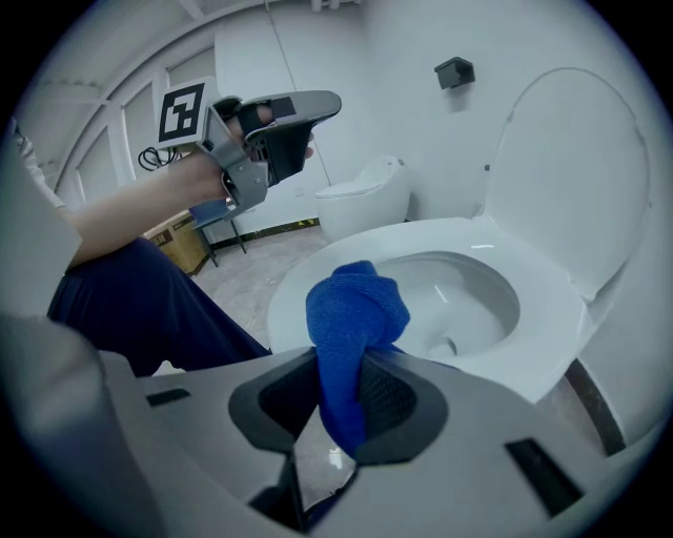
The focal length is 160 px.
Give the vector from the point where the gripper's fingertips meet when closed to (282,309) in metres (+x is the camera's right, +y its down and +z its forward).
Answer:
(-0.060, -0.004, 0.072)

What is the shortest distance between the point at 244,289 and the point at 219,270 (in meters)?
0.520

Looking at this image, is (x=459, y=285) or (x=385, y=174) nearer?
(x=459, y=285)

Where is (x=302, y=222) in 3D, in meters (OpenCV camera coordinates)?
(-0.402, -0.507, 1.668)

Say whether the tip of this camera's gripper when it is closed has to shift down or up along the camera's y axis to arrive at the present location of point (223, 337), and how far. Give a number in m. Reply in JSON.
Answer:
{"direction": "down", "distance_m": 0.093}

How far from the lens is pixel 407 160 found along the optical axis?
1.065 metres

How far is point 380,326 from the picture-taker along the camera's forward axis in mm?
98

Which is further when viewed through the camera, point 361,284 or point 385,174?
point 385,174

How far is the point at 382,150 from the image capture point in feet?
4.417

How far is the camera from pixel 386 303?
99 mm

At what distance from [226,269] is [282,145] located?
4.459ft

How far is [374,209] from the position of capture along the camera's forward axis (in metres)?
0.915

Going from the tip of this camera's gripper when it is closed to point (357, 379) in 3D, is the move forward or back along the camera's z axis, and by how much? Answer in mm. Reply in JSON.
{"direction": "back", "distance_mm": 20}

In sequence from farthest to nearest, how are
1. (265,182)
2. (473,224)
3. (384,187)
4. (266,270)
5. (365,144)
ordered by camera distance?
(365,144) > (266,270) > (384,187) > (473,224) > (265,182)

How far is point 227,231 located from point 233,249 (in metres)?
0.255

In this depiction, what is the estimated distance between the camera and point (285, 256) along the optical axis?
47.15 inches

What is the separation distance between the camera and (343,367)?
0.284 ft

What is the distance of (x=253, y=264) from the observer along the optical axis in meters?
1.172

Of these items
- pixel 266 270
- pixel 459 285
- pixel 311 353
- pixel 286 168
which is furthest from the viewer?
pixel 266 270

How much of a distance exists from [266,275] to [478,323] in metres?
1.095

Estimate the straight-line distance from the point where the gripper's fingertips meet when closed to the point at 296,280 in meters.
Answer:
0.127

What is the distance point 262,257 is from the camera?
1242mm

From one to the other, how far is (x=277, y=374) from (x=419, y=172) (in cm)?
134.1

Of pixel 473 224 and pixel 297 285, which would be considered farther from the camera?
pixel 473 224

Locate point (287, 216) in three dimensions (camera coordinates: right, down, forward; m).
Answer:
(-0.564, -0.566, 1.642)

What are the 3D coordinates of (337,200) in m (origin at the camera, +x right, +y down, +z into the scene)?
(-0.012, -0.395, 0.870)

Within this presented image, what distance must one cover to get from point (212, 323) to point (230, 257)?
136.0cm
